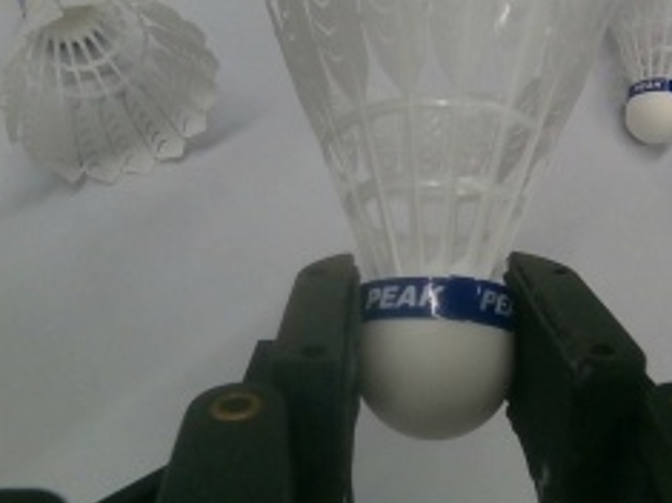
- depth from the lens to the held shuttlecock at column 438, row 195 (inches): 3.0
